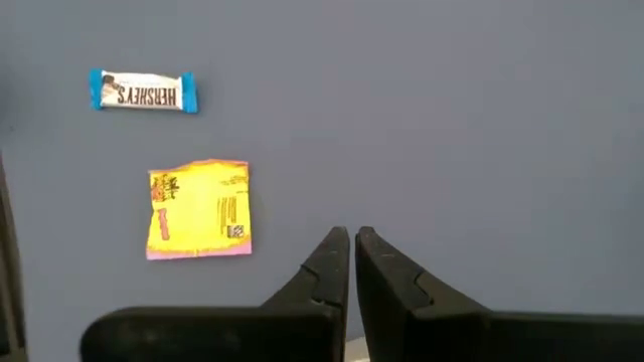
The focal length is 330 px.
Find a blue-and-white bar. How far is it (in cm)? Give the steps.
Position in the image: (143, 91)
Edge pixels: (89, 88), (196, 92)
Span in pixels = √((196 − 89)² + (92 − 88)²) = 107 px
Actual span ≈ 9.1 cm
Depth = focal length × actual span / span in pixels = 330 × 9.1 / 107 = 28.1 cm
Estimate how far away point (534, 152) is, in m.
0.271
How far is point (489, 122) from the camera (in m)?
0.276
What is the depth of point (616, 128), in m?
0.275
